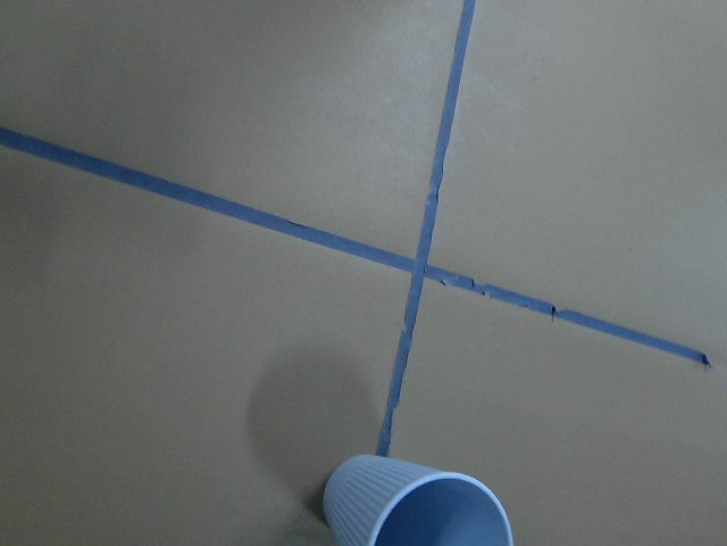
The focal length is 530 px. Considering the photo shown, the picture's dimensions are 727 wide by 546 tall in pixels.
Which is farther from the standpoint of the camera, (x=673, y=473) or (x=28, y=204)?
(x=673, y=473)

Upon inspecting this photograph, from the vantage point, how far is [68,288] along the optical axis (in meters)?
0.302

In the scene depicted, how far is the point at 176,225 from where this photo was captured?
327 mm

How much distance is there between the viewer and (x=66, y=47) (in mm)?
312

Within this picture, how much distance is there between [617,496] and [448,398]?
185 millimetres

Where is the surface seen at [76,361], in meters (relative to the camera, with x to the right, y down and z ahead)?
(-0.163, 0.048, 0.300)

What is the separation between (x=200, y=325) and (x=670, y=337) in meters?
0.411

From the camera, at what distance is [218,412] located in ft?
1.072

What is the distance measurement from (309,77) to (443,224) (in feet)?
0.469

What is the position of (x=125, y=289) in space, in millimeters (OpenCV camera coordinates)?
(-141, 8, 313)

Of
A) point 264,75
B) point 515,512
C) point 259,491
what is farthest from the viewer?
point 515,512

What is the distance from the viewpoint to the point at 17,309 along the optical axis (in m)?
0.291

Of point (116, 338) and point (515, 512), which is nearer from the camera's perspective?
point (116, 338)

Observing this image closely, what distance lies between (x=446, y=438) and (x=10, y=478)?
10.67 inches

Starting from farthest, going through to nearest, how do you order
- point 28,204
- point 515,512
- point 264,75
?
point 515,512 > point 264,75 > point 28,204

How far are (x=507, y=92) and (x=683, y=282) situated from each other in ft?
0.808

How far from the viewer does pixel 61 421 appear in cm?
29.5

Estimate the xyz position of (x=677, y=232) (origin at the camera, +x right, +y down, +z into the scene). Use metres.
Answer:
(0.295, -0.041, 0.496)

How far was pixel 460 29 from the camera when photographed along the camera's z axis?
0.421 metres

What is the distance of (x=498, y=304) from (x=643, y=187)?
19.7 centimetres

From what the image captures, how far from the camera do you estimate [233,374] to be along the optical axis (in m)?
0.332

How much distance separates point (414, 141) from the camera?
396 mm

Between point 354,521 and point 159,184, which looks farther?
point 159,184
